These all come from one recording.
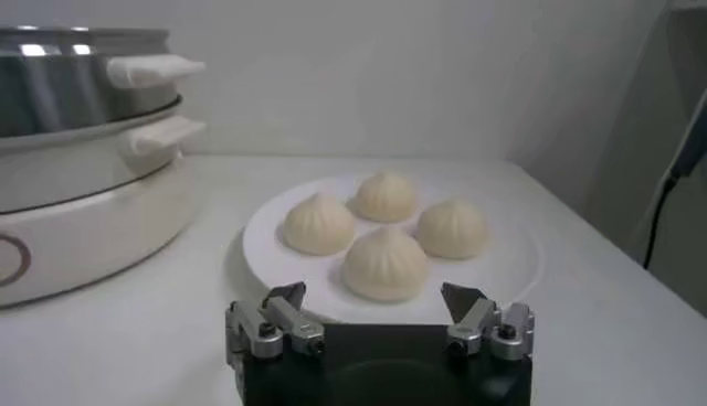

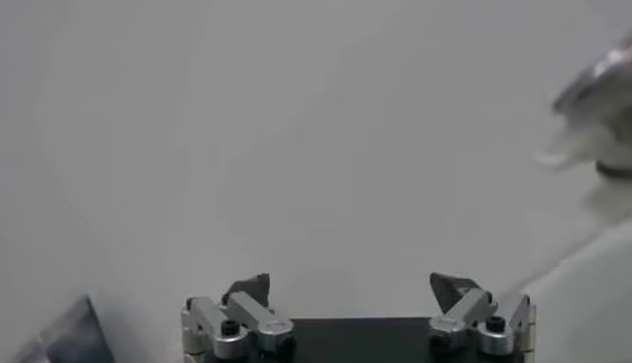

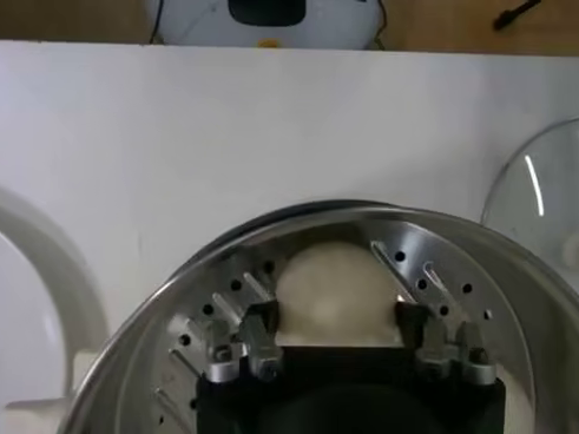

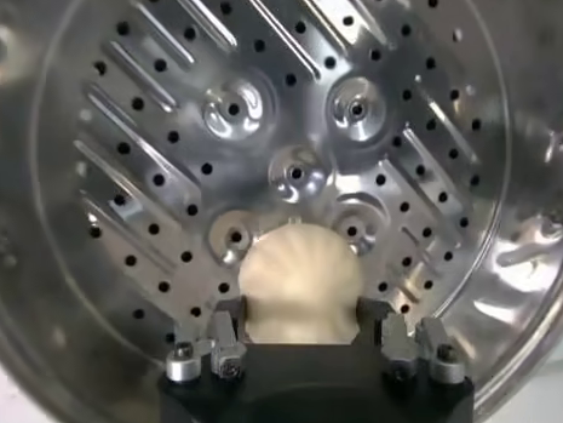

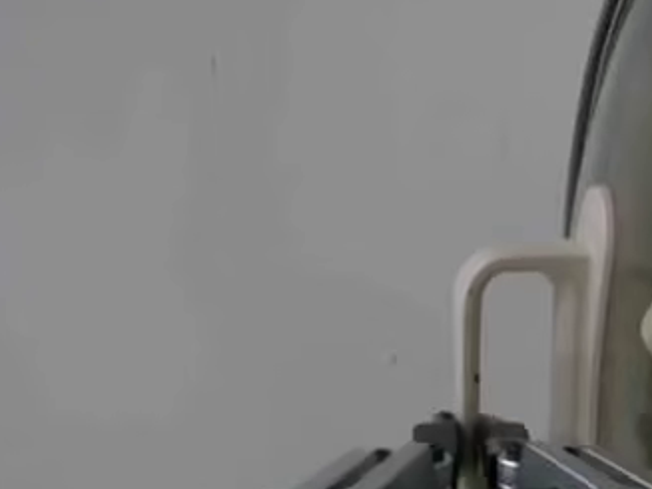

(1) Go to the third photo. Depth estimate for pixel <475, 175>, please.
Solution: I'd say 15.9 inches.
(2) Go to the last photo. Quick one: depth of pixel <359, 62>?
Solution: The camera is 19.1 inches from pixel <359, 62>.
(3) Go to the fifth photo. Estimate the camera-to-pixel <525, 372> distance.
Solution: Somewhere near 20.1 inches.
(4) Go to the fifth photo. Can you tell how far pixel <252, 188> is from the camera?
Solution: It's 20.3 inches away.
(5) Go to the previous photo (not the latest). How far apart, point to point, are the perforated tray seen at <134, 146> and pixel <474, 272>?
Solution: ~8.7 inches
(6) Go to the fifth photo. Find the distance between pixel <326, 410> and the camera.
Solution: Around 21.1 inches.
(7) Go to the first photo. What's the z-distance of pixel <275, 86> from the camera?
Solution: It's about 24.2 inches away.
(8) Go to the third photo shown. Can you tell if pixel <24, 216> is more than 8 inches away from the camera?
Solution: Yes.
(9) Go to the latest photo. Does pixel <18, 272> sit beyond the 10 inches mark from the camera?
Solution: Yes.
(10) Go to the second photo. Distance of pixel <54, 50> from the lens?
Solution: It's about 32.2 inches away.
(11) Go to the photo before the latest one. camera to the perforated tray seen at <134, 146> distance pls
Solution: 8.4 inches from the camera.
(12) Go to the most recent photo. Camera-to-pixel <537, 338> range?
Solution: It's roughly 19.9 inches from the lens.
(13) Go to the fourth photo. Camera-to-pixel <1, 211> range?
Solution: I'd estimate 6.9 inches.
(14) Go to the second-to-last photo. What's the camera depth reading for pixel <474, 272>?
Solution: I'd say 10.0 inches.
